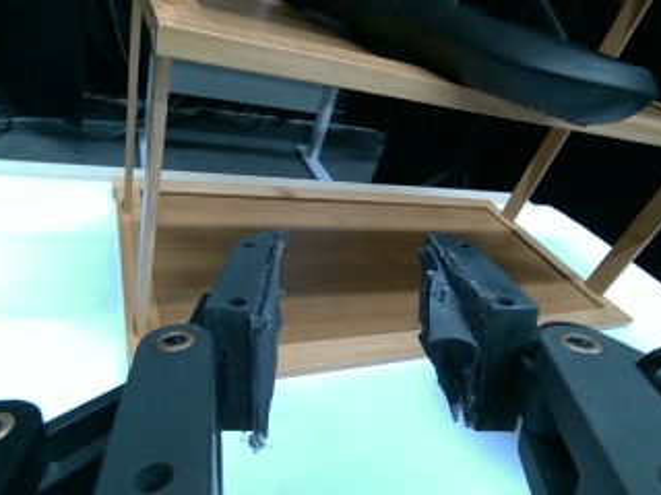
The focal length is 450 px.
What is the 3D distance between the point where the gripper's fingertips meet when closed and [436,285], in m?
0.025

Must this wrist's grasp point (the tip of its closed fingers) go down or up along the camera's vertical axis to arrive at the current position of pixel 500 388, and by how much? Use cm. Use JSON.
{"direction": "down", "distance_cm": 1.7}

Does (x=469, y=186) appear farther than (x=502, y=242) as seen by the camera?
Yes

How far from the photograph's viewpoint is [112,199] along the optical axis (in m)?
0.388

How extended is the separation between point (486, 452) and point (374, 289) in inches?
5.79

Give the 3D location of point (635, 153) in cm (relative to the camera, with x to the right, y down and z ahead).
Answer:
(78.6, -24.3, 118.0)

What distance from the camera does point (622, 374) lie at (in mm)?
62

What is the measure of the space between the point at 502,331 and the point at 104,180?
0.418 metres

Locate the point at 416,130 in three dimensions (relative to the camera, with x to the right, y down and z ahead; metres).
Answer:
(0.328, -0.450, 1.743)

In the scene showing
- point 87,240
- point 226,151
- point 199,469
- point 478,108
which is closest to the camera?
point 199,469

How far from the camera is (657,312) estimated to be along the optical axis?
0.510 m

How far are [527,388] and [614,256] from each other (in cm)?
46.1

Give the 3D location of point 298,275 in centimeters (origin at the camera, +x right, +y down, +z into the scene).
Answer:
(-2.6, 2.3, 36.4)

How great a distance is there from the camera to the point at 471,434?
0.953ft

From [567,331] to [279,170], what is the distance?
2005 millimetres

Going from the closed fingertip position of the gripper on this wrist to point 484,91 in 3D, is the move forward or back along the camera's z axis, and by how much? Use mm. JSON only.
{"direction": "forward", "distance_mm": 84}

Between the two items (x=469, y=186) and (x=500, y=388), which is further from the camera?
(x=469, y=186)

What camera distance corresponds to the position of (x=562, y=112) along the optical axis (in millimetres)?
182

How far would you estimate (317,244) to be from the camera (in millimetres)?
410

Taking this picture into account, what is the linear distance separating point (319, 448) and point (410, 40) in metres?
0.215

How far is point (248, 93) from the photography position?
1877mm

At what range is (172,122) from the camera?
2.088 meters

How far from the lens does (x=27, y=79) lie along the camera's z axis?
1560 millimetres

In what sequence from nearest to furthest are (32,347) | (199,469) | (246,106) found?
(199,469), (32,347), (246,106)

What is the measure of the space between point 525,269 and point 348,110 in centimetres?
231.8

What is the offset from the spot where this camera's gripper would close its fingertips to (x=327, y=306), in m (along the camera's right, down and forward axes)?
(-0.008, 0.037, 0.229)

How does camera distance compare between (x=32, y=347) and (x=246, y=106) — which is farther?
(x=246, y=106)
